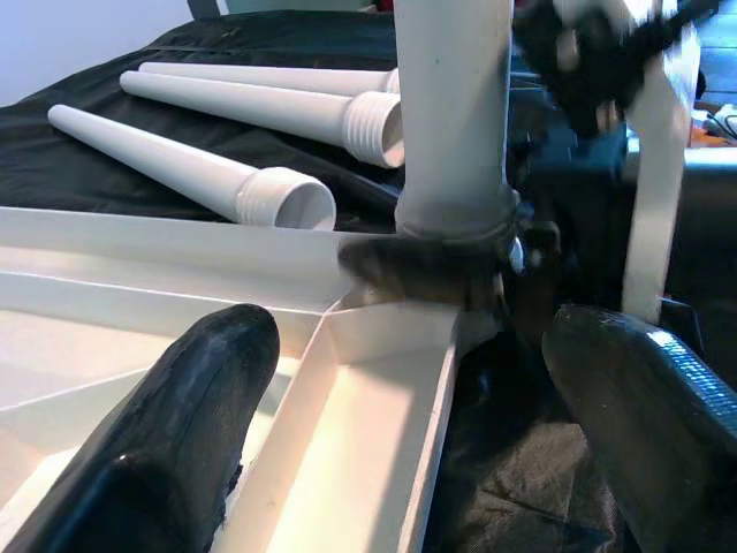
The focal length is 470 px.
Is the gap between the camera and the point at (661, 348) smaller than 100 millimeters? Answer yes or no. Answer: Yes.
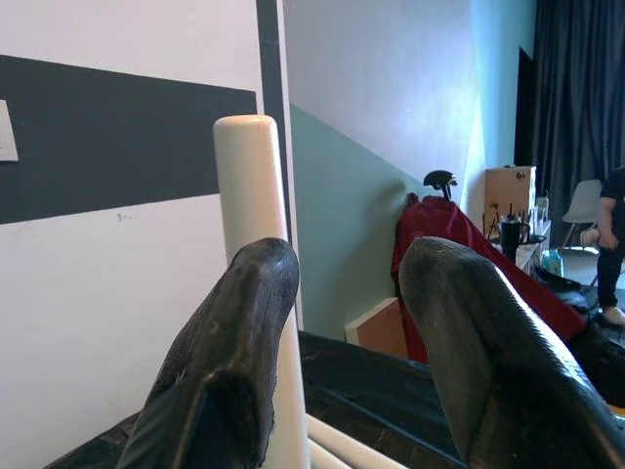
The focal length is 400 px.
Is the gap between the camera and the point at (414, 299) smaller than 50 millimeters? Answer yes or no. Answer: No.
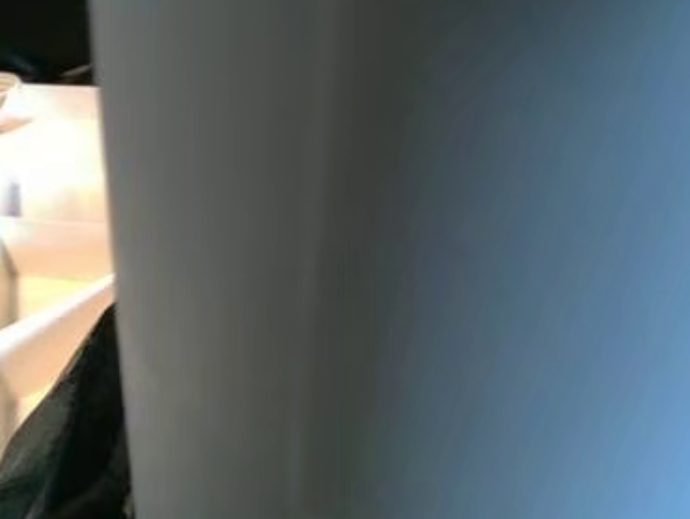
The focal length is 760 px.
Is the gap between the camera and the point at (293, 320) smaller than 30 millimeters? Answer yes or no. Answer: No.
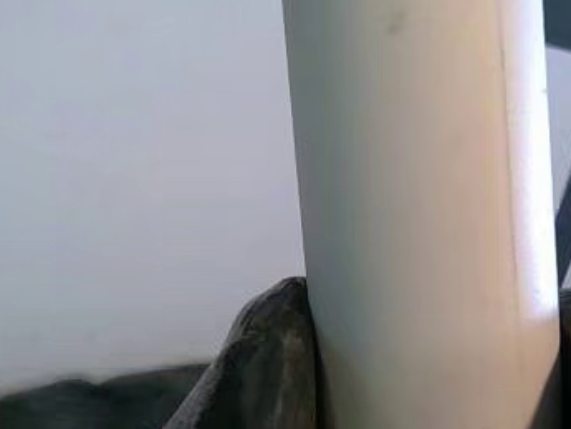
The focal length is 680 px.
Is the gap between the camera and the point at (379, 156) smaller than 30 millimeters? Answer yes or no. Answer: No.
